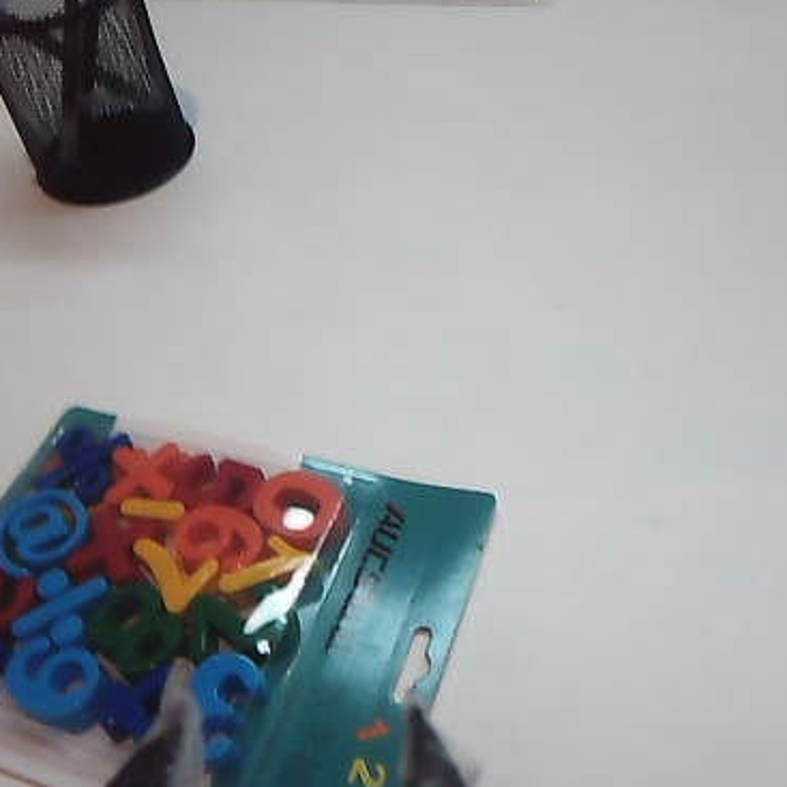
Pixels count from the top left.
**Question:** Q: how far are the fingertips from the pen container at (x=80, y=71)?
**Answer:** 404 millimetres.

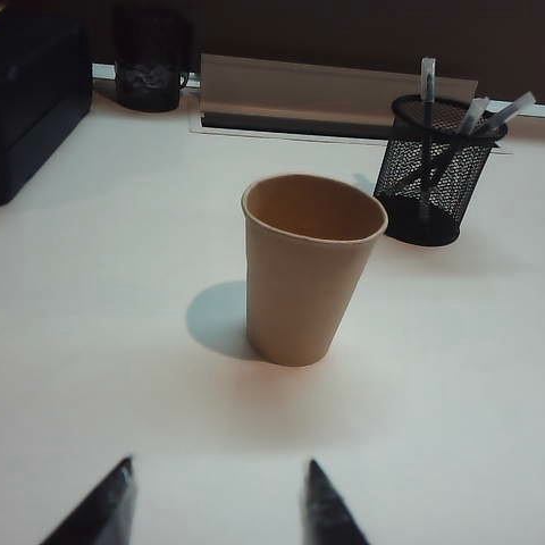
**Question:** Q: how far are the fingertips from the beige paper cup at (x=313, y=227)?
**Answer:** 230 millimetres.

